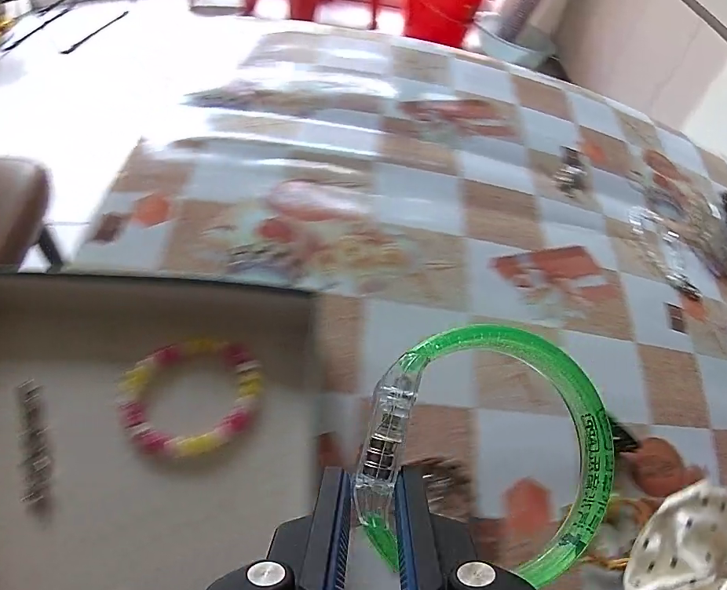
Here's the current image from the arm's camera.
**Question:** What is the Euclidean distance between the spot at pixel (27, 178) and the spot at pixel (124, 401)?
A. 16.3 centimeters B. 26.7 centimeters C. 9.9 centimeters D. 43.7 centimeters
**Answer:** D

**Question:** What is the Euclidean distance between the spot at pixel (272, 457) and the spot at pixel (372, 7)?
A. 178.7 centimeters B. 545.1 centimeters C. 312.1 centimeters D. 952.3 centimeters
**Answer:** A

**Question:** What is the Euclidean distance between the spot at pixel (415, 581) and the spot at pixel (710, 79)?
A. 59.1 centimeters B. 122.8 centimeters
**Answer:** B

**Question:** Am I right that the spot at pixel (372, 7) is closer to the camera than the spot at pixel (27, 178), or not?
A. Yes B. No
**Answer:** B

**Question:** Which of the spot at pixel (124, 401) and the spot at pixel (415, 581) is the camera farther from?
A. the spot at pixel (124, 401) B. the spot at pixel (415, 581)
**Answer:** A

